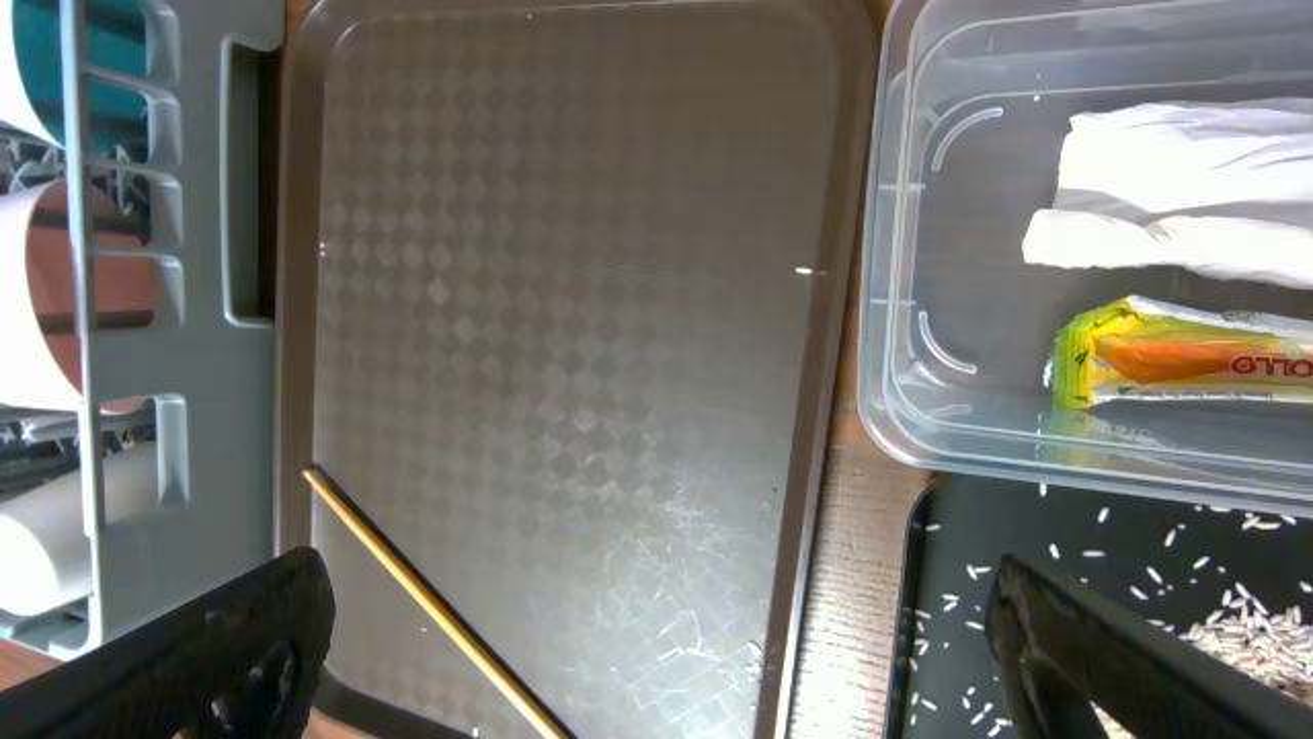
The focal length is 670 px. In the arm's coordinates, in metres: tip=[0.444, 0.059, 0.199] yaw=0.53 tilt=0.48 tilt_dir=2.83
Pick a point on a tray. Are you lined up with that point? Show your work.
Tray: at (571, 167)
Going straight down, the gripper lands at: (808, 413)
Error right in the picture ≈ -0.111 m
Error up in the picture ≈ 0.110 m
Picture right, in the arm's axes = (cos(yaw), sin(yaw)) = (cos(0.53), sin(0.53)) = (0.863, 0.506)
Picture up, in the arm's axes = (-sin(yaw), cos(yaw)) = (-0.506, 0.863)
Move = error right × picture right + error up × picture up = -0.111 × (0.863, 0.506) + 0.110 × (-0.506, 0.863) = (-0.151, 0.039) m
New position = tip + move = (0.444, 0.059) + (-0.151, 0.039) = (0.293, 0.098) m
Distance to move = √((-0.151)² + 0.039²) = 0.156 m
Lined up (within 0.02 m)? 0.156 ≥ 0.02, so no
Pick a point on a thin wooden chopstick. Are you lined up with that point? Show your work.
Thin wooden chopstick: at (526, 707)
Going straight down, the gripper lands at: (808, 413)
Error right in the picture ≈ -0.143 m
Error up in the picture ≈ -0.165 m
Picture right, in the arm's axes = (cos(yaw), sin(yaw)) = (cos(0.53), sin(0.53)) = (0.863, 0.506)
Picture up, in the arm's axes = (-sin(yaw), cos(yaw)) = (-0.506, 0.863)
Move = error right × picture right + error up × picture up = -0.143 × (0.863, 0.506) + (-0.165) × (-0.506, 0.863) = (-0.040, -0.215) m
New position = tip + move = (0.444, 0.059) + (-0.040, -0.215) = (0.404, -0.156) m
Distance to move = √((-0.040)² + (-0.215)²) = 0.219 m
Lined up (within 0.02 m)? 0.219 ≥ 0.02, so no
